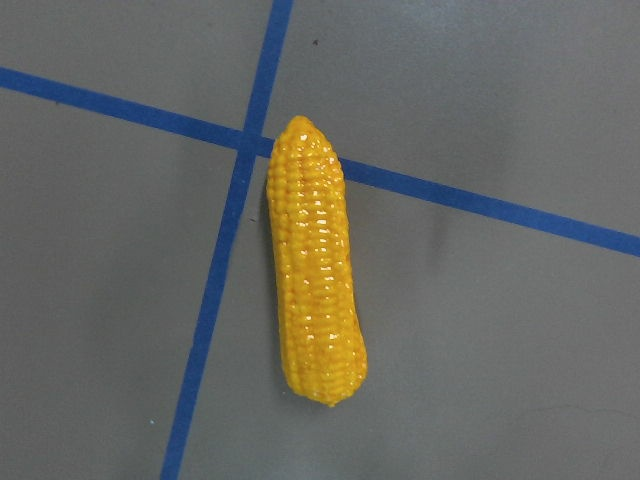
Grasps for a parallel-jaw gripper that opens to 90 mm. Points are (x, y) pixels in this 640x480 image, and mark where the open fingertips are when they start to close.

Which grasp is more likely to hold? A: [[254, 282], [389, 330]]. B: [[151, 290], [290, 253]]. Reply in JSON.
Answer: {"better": "A", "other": "finger_hits_object"}

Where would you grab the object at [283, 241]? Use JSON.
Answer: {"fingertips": [[257, 263], [371, 251]]}

